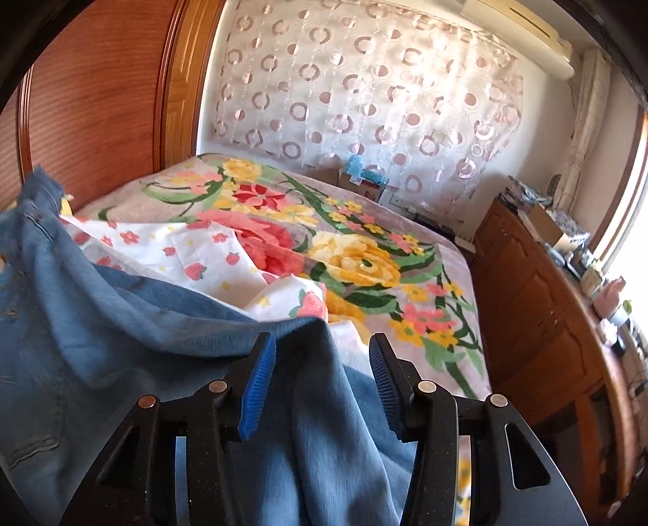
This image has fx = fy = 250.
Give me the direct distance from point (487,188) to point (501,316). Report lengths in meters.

1.0 m

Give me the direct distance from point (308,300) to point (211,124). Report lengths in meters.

2.1 m

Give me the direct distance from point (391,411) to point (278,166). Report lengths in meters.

2.1 m

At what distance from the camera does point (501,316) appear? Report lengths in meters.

1.2 m

